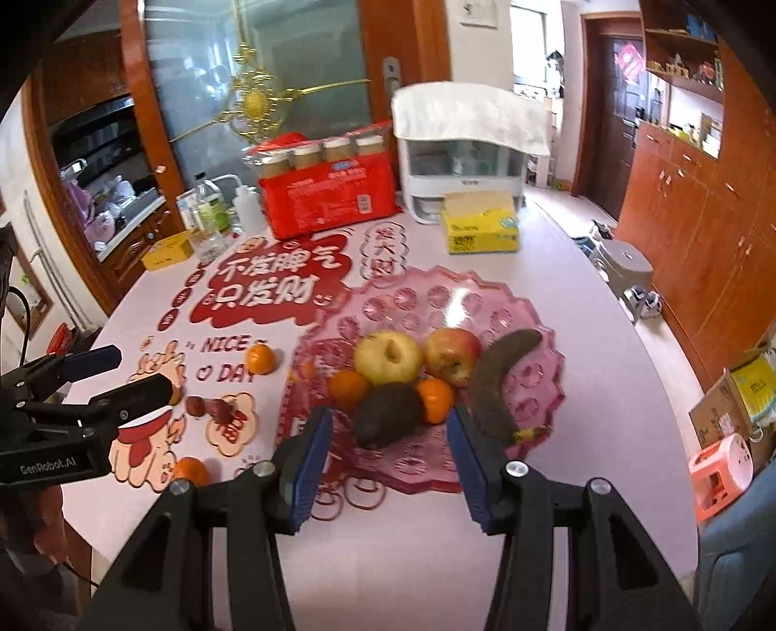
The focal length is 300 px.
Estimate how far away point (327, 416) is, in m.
0.11
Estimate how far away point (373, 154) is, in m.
0.53
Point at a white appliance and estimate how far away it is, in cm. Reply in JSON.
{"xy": [464, 137], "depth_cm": 41.6}
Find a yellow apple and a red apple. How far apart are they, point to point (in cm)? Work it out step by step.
Yellow apple: at (386, 356), depth ≈ 30.1 cm
Red apple: at (451, 351), depth ≈ 29.1 cm
Difference across the image ≈ 6.5 cm
Depth difference = 30.1 − 29.1 = 1.0 cm
Straight-line distance = √(difference across the image² + depth difference²) = √(6.5² + 1.0²) = 6.6 cm
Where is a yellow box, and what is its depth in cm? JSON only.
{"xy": [480, 222], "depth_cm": 47.9}
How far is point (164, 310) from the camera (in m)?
0.51
